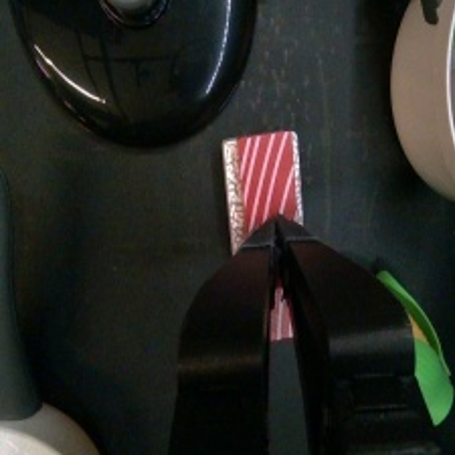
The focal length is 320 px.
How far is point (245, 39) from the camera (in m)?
0.148
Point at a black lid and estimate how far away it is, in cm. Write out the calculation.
Location: (132, 35)
Opposite edges: (23, 42), (251, 42)
Apparent size = 251 - 23 = 228 px
True size: about 9.9 cm
Depth = focal length * true size / apparent size = 320 * 9.9 / 228 = 13.9 cm
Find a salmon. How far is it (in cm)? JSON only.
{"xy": [267, 189], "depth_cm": 14.8}
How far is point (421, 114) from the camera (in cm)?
13.7
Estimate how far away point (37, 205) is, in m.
0.149
